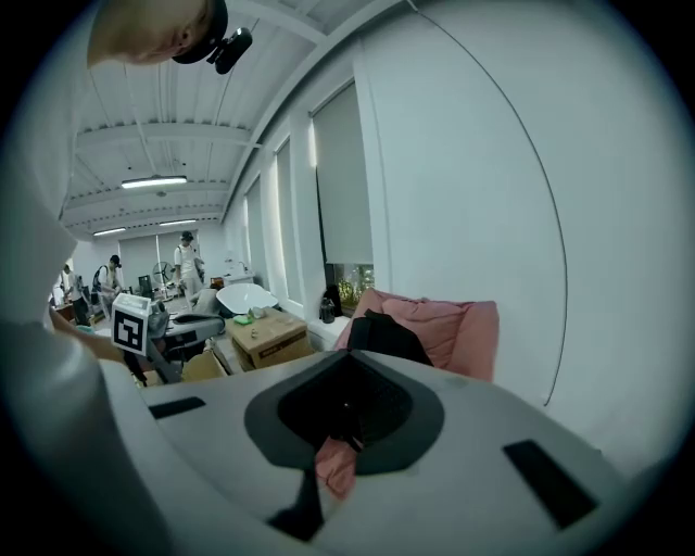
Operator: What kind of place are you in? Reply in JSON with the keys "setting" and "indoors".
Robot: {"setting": "large white-walled workroom", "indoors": true}
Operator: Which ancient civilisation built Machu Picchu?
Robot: The Inca
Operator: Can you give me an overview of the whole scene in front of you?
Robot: You are in a long white room with ceiling lights and tall windows covered by blinds along one side. A pink cushioned item with a black item on it is near the wall, and a cardboard box stands to its left, close to a cube with a black-and-white square marker. People in light tops are in the background, and part of a person's head with a dark cap shows at the top left.
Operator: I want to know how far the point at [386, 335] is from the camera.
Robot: 46 centimeters.
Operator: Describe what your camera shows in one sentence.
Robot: A fisheye view over the pale body of a gripper shows a pink padded item with something black on it by a white wall, with a cardboard box and several people further back in the room.
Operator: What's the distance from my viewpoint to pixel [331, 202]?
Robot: 138 centimeters.
